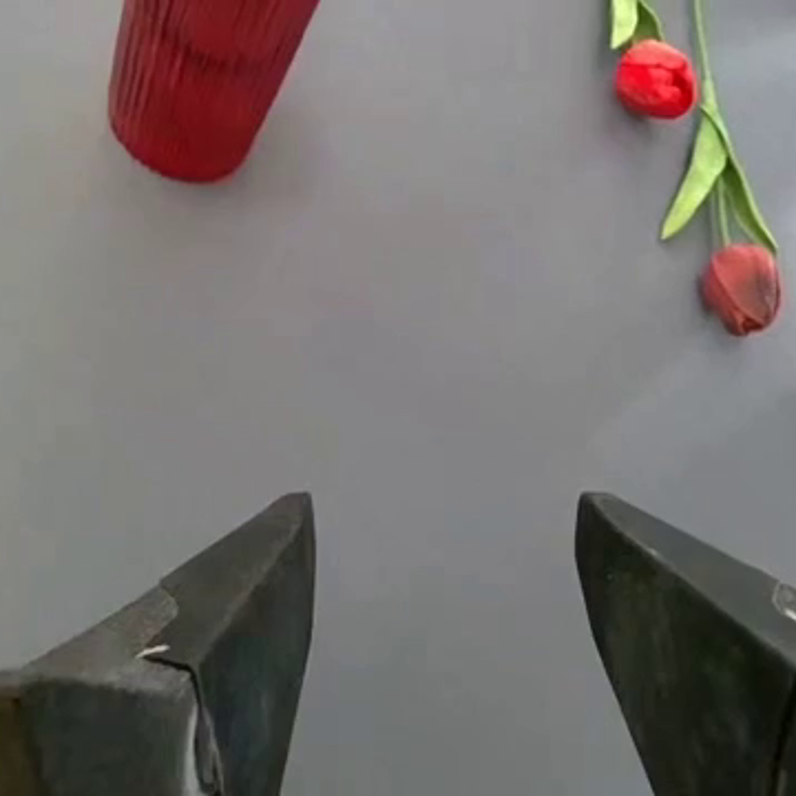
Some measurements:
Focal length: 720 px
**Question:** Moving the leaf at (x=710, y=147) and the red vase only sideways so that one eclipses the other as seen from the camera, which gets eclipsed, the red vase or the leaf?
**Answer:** The leaf

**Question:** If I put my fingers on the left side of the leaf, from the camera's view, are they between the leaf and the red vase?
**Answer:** Yes

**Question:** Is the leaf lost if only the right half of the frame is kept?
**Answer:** No

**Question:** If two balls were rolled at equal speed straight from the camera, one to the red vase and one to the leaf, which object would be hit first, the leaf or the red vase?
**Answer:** The red vase

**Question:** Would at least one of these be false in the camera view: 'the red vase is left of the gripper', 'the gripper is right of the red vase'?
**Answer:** No

